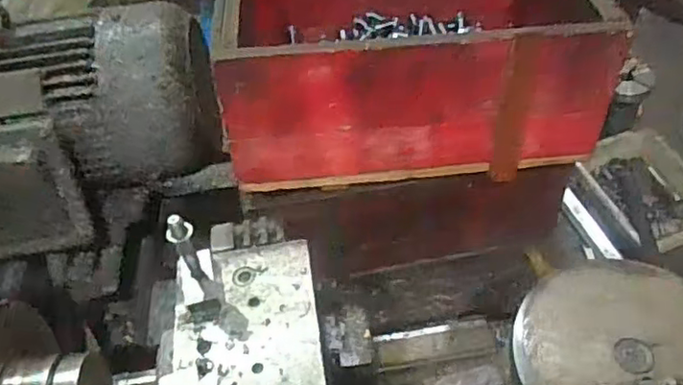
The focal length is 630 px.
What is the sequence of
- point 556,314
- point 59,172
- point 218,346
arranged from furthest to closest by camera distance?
point 59,172, point 556,314, point 218,346

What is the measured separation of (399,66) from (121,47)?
0.296m

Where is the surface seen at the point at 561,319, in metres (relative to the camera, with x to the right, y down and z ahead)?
(0.191, 0.109, 0.535)

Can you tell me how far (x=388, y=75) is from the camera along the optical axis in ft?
1.716

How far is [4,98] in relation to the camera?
0.612 m

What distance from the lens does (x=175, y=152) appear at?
0.675 metres

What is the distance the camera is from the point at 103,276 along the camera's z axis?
0.700m

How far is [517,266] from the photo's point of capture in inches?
29.20

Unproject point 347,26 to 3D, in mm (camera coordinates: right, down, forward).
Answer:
(8, -198, 744)

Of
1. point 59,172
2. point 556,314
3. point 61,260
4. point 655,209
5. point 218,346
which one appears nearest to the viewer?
point 218,346

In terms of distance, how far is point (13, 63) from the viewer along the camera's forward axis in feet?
2.066

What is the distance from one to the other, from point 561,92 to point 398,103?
148mm

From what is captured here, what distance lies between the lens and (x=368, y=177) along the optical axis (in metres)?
0.605

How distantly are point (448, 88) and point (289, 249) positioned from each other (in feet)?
0.635

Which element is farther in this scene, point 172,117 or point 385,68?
point 172,117

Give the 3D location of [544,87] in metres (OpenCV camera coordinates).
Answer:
(0.178, -0.092, 0.544)

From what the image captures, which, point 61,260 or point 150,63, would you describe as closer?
point 150,63

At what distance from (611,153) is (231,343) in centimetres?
58.0

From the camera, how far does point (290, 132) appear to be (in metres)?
0.562

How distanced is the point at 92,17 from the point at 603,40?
1.631 feet

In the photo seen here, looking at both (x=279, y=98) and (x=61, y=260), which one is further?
(x=61, y=260)

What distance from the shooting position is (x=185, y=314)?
19.84 inches

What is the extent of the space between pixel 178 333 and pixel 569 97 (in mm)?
390
